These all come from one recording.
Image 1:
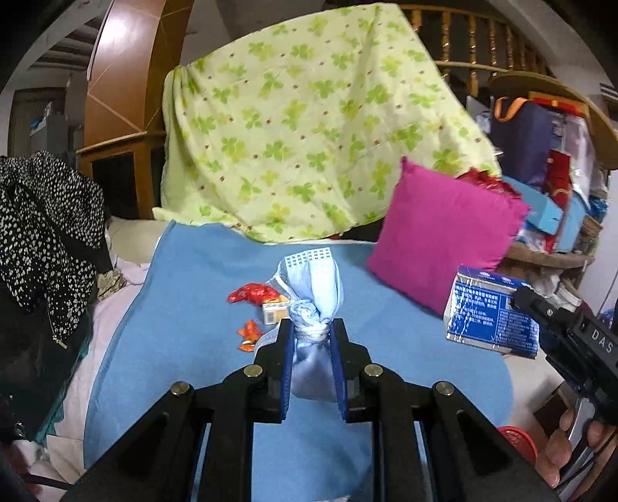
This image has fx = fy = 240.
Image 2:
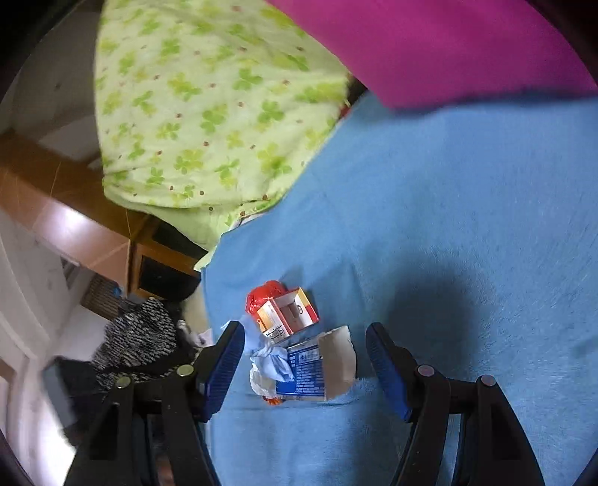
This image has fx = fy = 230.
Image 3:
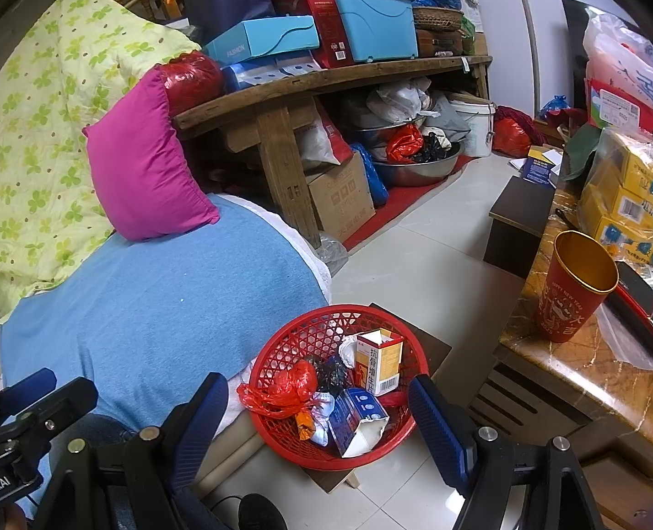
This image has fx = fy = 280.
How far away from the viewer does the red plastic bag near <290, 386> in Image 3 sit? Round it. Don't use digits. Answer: thirty-six centimetres
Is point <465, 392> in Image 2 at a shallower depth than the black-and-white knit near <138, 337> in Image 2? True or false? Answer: true
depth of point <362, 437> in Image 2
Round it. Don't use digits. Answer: fifteen centimetres
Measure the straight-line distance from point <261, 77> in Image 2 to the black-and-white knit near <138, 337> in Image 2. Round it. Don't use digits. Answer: one hundred ten centimetres
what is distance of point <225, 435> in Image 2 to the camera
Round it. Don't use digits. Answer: thirty-six centimetres
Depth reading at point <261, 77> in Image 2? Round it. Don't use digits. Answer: fifty-seven centimetres
